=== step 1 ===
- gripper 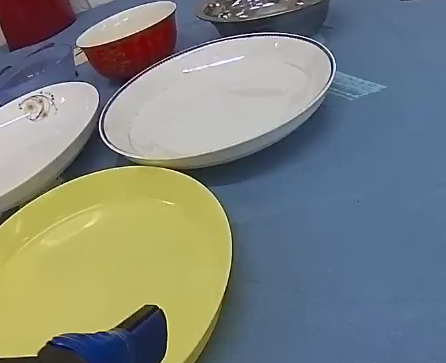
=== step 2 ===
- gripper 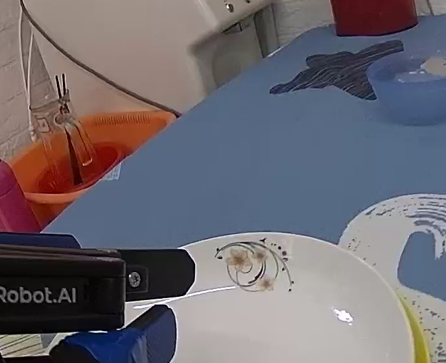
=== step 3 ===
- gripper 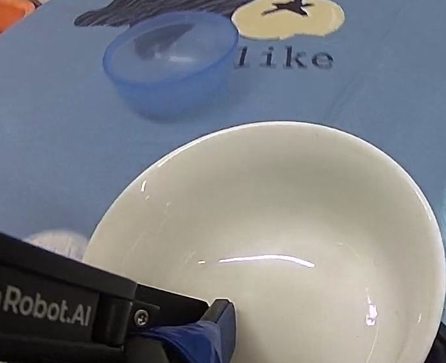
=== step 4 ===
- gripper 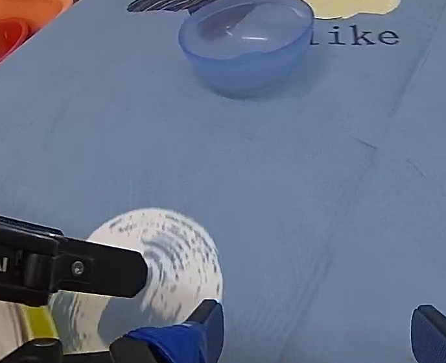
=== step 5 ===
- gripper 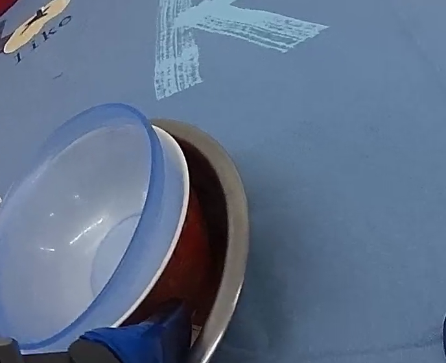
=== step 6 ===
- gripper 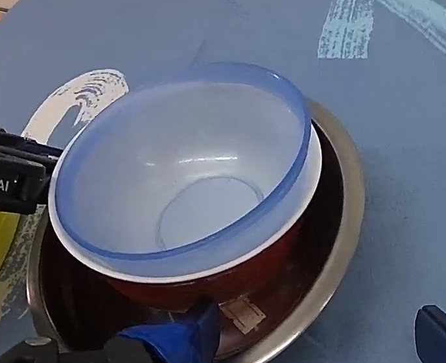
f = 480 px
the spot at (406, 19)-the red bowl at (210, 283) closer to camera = red bowl at (210, 283)
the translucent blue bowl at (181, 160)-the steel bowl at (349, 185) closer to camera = steel bowl
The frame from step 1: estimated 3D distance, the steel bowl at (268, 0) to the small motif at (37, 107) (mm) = 260
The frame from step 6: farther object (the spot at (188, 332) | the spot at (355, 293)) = spot at (355, 293)
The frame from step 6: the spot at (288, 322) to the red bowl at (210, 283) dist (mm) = 24
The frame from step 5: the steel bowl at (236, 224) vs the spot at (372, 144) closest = steel bowl at (236, 224)
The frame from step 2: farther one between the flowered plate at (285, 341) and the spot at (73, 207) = spot at (73, 207)
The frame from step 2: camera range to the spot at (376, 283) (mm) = 195
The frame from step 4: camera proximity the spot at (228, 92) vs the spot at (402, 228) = spot at (402, 228)
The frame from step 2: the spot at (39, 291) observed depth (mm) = 111
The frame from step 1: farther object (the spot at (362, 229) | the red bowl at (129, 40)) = red bowl at (129, 40)
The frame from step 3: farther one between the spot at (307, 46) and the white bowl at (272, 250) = spot at (307, 46)
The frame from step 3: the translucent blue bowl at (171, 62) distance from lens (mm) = 401
